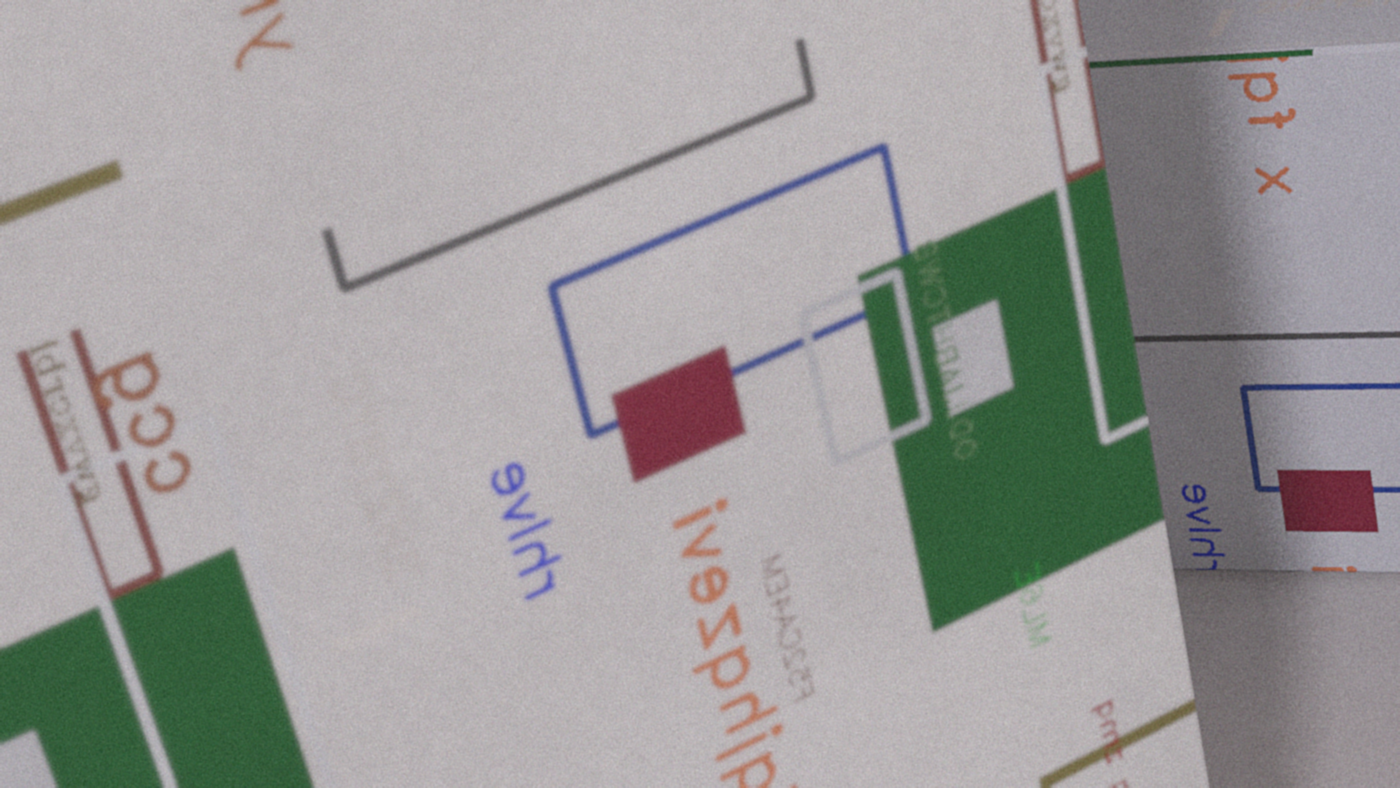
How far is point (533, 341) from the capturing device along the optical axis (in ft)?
0.674

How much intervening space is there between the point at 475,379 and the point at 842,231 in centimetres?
3.0

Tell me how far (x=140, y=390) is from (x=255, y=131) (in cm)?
1.9

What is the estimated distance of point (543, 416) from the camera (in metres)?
0.208

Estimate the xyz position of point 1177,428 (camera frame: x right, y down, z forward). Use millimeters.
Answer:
(64, 5, 395)

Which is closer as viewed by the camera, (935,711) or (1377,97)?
(935,711)

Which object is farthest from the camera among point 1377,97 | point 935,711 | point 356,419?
point 1377,97

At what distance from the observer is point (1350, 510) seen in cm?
39.2

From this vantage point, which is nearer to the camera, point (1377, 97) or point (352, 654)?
point (352, 654)

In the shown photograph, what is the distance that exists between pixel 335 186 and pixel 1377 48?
0.648ft

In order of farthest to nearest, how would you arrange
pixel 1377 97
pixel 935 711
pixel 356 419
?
pixel 1377 97, pixel 935 711, pixel 356 419

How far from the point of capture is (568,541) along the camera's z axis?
212 millimetres

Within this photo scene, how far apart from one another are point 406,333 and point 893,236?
0.039m

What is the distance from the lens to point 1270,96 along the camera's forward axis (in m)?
0.366

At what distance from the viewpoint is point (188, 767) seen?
20.3cm

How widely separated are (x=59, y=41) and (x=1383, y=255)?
227mm

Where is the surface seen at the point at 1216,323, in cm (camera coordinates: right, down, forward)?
(6.8, -0.9, 38.5)

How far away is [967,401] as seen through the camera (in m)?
0.225

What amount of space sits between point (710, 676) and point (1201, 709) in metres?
0.169

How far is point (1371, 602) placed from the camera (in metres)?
0.391

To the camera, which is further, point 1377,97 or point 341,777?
point 1377,97

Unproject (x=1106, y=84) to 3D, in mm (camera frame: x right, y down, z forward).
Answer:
(52, -39, 374)

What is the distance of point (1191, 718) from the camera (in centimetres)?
24.6
